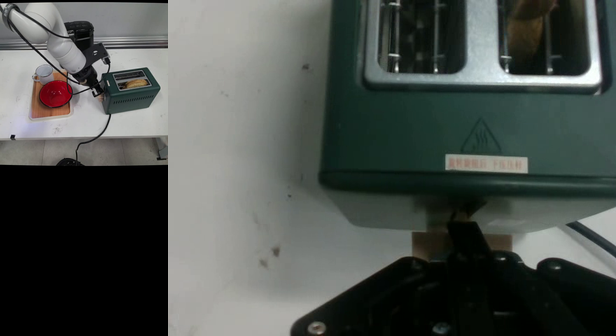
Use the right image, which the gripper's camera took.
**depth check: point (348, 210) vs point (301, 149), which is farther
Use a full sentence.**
Of point (348, 210) and point (301, 149), the one sitting further away is point (301, 149).

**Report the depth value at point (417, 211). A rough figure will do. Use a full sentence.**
As far as I can tell, point (417, 211) is 21 cm from the camera.

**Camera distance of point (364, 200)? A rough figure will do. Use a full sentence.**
In camera coordinates, point (364, 200) has a depth of 18 cm.

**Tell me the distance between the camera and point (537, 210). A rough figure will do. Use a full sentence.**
Point (537, 210) sits 19 cm from the camera.

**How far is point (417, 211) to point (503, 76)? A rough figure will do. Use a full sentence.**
A string stretched from point (417, 211) to point (503, 76) would measure 8 cm.

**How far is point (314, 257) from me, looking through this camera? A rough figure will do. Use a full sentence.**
From the lens, point (314, 257) is about 31 cm away.

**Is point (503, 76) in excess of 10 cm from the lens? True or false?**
True

